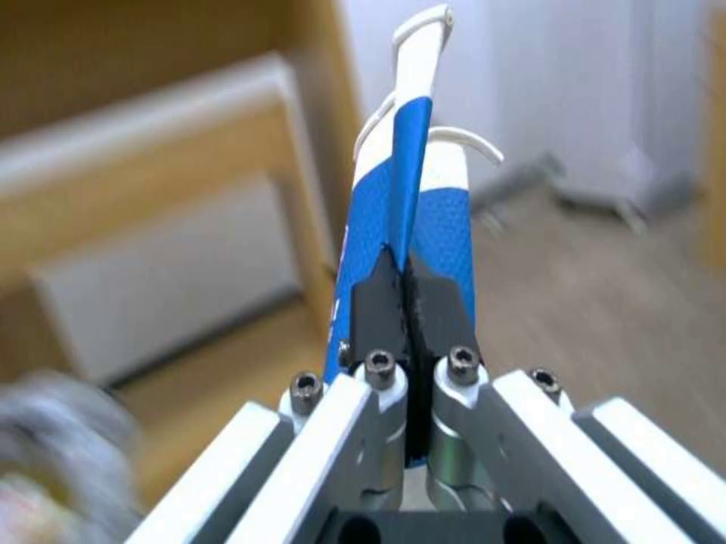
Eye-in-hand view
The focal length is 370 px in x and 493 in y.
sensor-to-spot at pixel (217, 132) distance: 56 cm
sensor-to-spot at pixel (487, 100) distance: 154 cm
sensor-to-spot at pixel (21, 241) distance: 48 cm
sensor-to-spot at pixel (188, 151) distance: 54 cm
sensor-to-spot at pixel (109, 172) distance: 51 cm
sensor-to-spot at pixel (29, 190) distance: 47 cm
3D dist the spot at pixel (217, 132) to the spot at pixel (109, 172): 15 cm
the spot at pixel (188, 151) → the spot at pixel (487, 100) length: 133 cm
